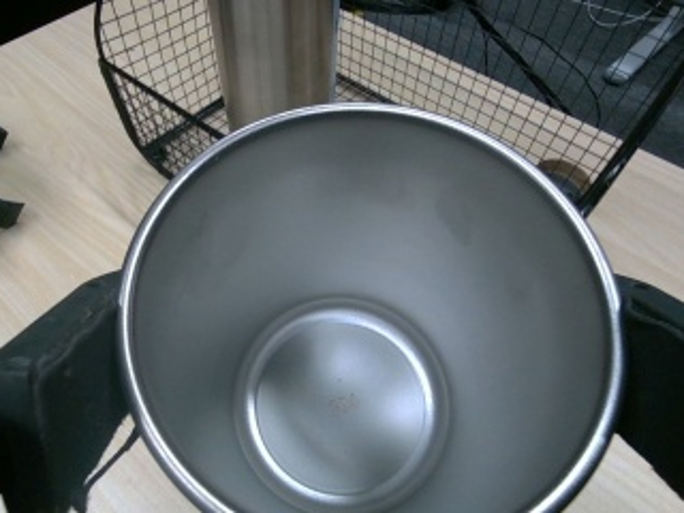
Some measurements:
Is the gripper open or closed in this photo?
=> Open, around a metal container
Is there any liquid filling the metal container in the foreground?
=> No, it's empty
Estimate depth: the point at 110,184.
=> 15.2 inches.
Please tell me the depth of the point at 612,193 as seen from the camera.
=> 16.1 inches.
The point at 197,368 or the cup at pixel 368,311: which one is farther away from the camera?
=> The cup at pixel 368,311.
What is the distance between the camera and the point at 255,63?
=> 11.6 inches.
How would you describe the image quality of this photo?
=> Slightly soft and grainy
